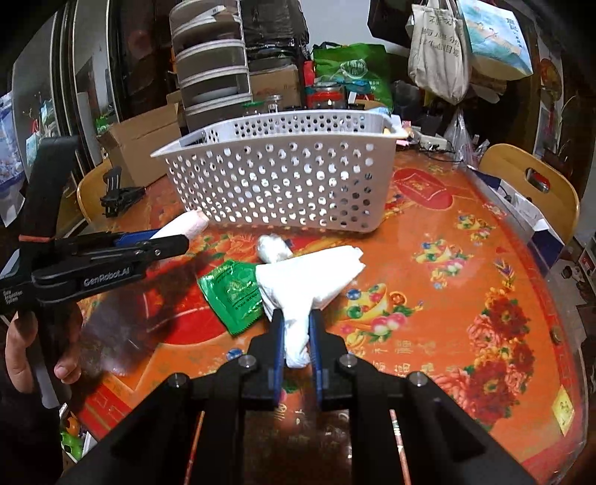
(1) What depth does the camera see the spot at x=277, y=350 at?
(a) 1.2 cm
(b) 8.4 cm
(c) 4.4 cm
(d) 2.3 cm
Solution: b
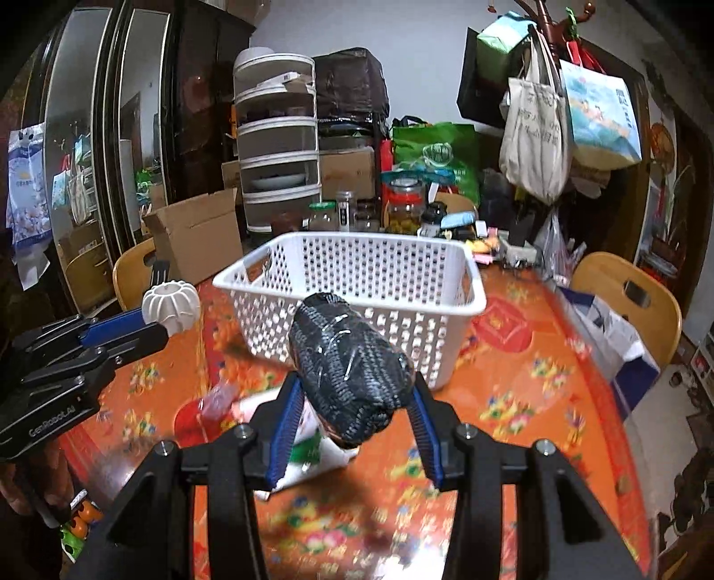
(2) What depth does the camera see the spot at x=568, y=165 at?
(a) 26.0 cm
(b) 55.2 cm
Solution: b
